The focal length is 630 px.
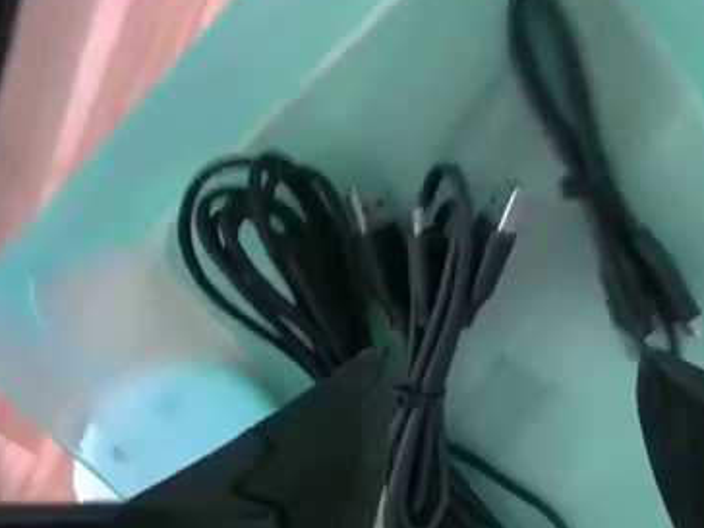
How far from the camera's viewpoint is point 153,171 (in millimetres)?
232

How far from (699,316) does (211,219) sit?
0.164 meters

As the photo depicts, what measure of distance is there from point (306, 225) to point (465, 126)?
0.198 ft

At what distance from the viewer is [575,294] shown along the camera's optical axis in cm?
20.2

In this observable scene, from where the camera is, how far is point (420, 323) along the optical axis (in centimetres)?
19.8

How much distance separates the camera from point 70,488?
0.989 feet

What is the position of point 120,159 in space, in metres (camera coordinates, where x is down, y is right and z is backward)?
(-0.037, -0.079, -0.235)

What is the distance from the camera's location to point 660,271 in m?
0.181

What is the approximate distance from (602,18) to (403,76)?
0.062 metres

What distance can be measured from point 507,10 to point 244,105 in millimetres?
90

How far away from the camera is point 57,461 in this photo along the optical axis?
0.298m

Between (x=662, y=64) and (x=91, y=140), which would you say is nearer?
(x=662, y=64)

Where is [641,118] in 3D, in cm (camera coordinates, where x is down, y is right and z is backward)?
(-4.4, 8.7, -17.8)

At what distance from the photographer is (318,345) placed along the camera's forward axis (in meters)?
0.224

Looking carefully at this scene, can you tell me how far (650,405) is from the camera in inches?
3.65

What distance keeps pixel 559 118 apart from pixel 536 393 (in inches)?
3.88

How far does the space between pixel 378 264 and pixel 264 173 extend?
1.79 inches

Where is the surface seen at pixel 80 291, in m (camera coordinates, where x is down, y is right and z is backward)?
(0.010, -0.096, -0.244)

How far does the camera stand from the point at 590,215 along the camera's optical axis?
0.613 ft
